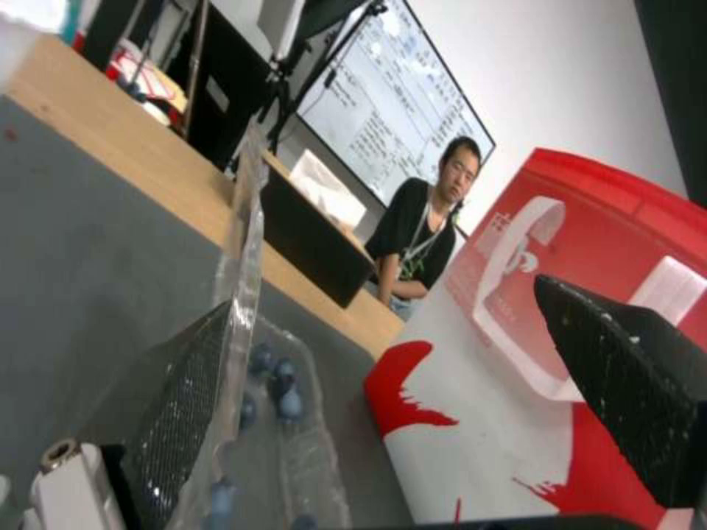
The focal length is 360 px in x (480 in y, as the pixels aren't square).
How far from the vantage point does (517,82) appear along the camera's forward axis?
2.740 m

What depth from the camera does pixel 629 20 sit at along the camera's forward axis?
277.7 centimetres

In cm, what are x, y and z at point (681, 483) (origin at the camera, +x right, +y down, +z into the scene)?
(6.4, 3.1, 7.0)

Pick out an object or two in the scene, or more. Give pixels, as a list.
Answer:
- lid [246, 244]

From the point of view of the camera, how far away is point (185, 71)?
2154 mm

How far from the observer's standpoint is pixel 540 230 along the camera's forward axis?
1.039ft

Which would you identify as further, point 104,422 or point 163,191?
point 163,191

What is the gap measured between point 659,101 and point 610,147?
19.04 inches

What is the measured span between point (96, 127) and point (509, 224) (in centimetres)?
44.8

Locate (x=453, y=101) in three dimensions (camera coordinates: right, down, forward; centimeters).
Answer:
(75.9, -94.1, 269.3)

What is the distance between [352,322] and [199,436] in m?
0.494

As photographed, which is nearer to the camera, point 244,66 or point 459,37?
point 244,66

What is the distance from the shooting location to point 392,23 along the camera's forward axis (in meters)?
2.386

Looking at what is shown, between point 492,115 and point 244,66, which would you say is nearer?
point 244,66

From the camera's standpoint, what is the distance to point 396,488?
1.160 ft

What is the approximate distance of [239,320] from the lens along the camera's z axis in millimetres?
122

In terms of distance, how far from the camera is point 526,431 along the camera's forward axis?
274mm

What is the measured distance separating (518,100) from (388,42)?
1.127 meters
